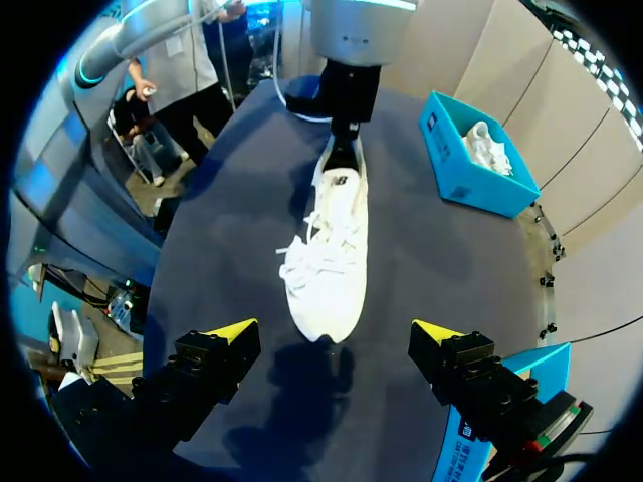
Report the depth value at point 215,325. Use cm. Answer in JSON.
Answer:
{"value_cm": 31.7}
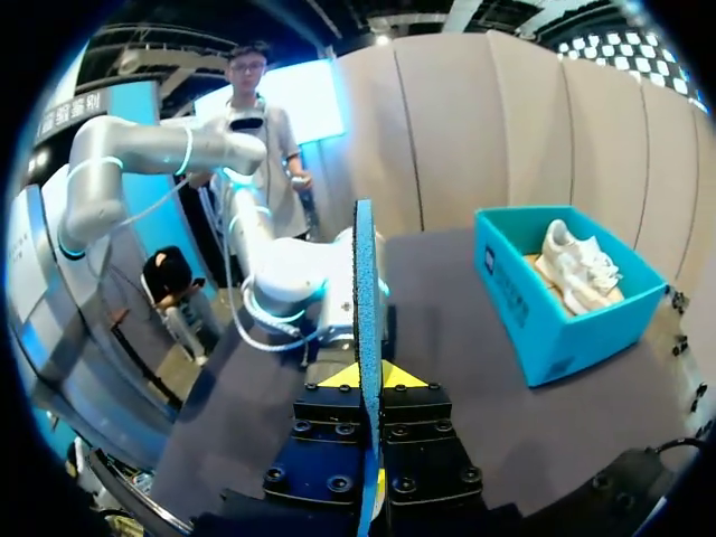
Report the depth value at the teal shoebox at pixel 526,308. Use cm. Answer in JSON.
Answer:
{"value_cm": 29.2}
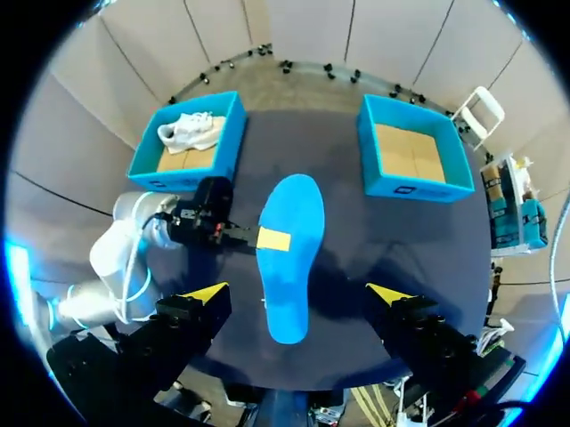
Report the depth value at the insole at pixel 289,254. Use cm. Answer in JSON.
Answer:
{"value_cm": 23.7}
